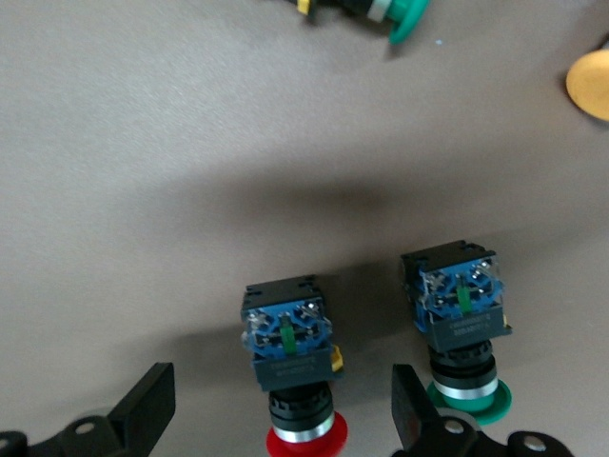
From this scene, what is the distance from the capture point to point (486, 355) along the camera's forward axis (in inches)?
6.79

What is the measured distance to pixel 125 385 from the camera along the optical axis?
0.599 feet

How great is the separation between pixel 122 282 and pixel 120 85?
0.086m

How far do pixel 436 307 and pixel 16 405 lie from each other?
20.5cm

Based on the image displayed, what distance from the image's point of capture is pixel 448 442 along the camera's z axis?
0.097m

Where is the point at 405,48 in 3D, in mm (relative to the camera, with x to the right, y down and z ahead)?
(42, -79, 157)

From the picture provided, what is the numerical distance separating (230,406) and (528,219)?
180mm

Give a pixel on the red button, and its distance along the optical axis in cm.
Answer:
[306,440], 16.6 cm

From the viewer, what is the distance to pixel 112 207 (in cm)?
16.1

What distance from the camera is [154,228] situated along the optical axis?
0.165m

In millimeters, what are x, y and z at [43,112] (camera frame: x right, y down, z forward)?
(-107, -48, 148)

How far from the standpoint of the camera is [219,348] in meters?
0.184

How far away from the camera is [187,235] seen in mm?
168

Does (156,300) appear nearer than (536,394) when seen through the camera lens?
Yes

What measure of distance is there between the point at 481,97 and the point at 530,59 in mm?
27

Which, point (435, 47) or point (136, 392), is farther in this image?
point (435, 47)

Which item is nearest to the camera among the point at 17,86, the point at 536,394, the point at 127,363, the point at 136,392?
the point at 136,392

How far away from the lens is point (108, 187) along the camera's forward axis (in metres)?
0.158
